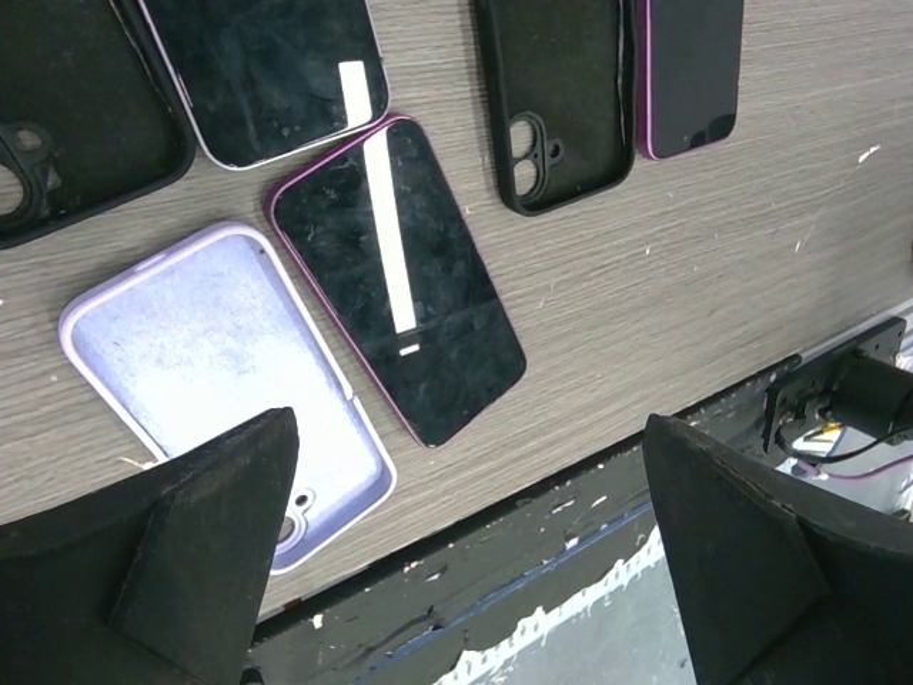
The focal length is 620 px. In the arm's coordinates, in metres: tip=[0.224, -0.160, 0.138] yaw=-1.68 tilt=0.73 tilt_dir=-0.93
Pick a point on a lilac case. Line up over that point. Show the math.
Lilac case: at (191, 341)
Where the gripper would land: (305, 294)
Gap right in the picture ~ -0.043 m
Gap up in the picture ~ -0.013 m
Picture right, in the arm's axes = (cos(yaw), sin(yaw)) = (cos(-1.68), sin(-1.68)) = (-0.109, -0.994)
Picture up, in the arm's axes = (-sin(yaw), cos(yaw)) = (0.994, -0.109)
Move = gap right * picture right + gap up * picture up = -0.043 * (-0.109, -0.994) + (-0.013) * (0.994, -0.109) = (-0.008, 0.044) m
Goal = tip + move = (0.224, -0.160) + (-0.008, 0.044) = (0.216, -0.116) m
Distance to move = sqrt((-0.008)**2 + 0.044**2) = 0.045 m
Lined up before the move (within 0.02 m)? 0.045 >= 0.02, so no
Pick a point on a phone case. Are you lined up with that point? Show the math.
Phone case: at (557, 43)
Where the gripper would land: (305, 294)
Gap right in the picture ~ 0.120 m
Gap up in the picture ~ 0.092 m
Picture right, in the arm's axes = (cos(yaw), sin(yaw)) = (cos(-1.68), sin(-1.68)) = (-0.109, -0.994)
Picture up, in the arm's axes = (-sin(yaw), cos(yaw)) = (0.994, -0.109)
Move = gap right * picture right + gap up * picture up = 0.120 * (-0.109, -0.994) + 0.092 * (0.994, -0.109) = (0.078, -0.129) m
Goal = tip + move = (0.224, -0.160) + (0.078, -0.129) = (0.302, -0.289) m
Distance to move = sqrt(0.078**2 + (-0.129)**2) = 0.151 m
Lined up (within 0.02 m)? 0.151 >= 0.02, so no
